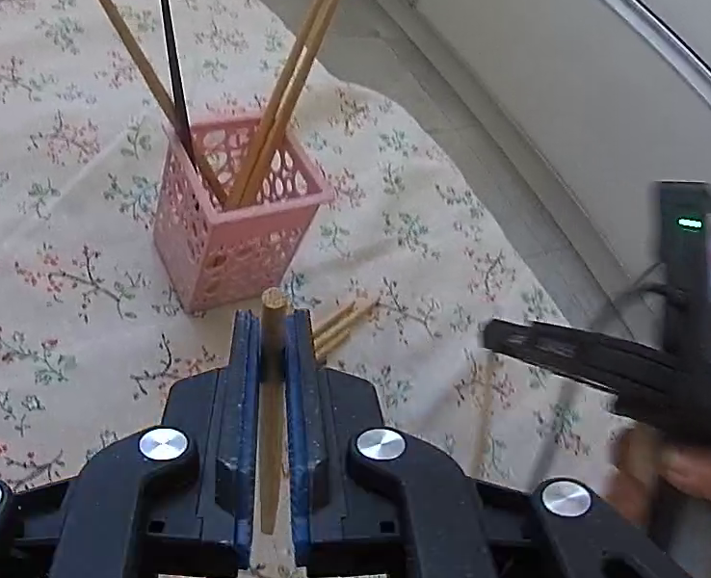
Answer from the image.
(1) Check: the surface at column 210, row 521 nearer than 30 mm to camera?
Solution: no
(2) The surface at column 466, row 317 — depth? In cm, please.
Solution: approx. 45.9 cm
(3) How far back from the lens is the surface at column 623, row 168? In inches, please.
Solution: approx. 33.9 in
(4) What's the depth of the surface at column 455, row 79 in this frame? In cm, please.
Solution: approx. 115.2 cm
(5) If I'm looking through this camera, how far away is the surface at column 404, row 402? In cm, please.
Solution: approx. 39.5 cm
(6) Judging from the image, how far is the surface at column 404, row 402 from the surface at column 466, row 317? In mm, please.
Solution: approx. 99 mm
